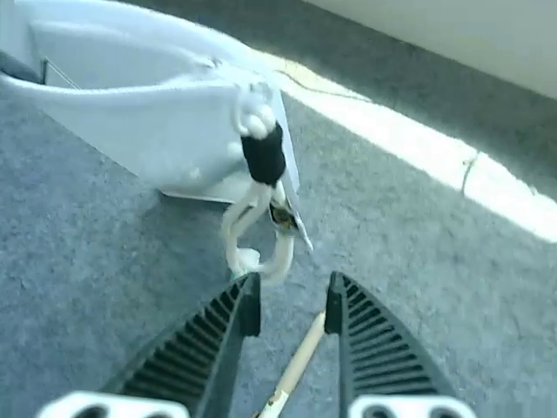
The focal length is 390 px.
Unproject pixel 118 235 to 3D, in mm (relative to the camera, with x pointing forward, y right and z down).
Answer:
(338, -146, 22)

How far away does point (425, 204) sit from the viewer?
13.37 inches

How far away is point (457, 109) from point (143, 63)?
328 millimetres

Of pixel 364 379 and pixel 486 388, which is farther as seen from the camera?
pixel 486 388

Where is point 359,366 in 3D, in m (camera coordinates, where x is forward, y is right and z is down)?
(0.087, 0.016, 0.035)

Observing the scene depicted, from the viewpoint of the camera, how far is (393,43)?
1.502 feet

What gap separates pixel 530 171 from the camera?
352 millimetres

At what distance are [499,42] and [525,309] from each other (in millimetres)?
267

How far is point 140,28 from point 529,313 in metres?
0.305

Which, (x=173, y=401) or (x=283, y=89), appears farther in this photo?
(x=283, y=89)

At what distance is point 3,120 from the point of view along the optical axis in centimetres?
42.2

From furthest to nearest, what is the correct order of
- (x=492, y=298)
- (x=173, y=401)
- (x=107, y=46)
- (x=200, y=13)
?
(x=200, y=13), (x=492, y=298), (x=107, y=46), (x=173, y=401)

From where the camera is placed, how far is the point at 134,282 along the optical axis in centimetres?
31.4

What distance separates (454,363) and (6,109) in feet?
1.651

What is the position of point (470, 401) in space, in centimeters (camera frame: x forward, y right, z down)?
(25.7, 11.9, 12.5)

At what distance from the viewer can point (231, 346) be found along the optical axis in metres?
0.101

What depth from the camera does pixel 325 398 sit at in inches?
10.34

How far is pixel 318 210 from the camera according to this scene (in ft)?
1.119

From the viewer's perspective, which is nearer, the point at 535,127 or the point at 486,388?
the point at 486,388

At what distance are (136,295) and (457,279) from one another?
249 mm

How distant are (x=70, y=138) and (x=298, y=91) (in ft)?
0.791

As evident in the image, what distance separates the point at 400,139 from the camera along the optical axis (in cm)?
37.9

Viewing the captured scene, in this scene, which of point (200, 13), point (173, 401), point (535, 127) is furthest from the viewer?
point (200, 13)
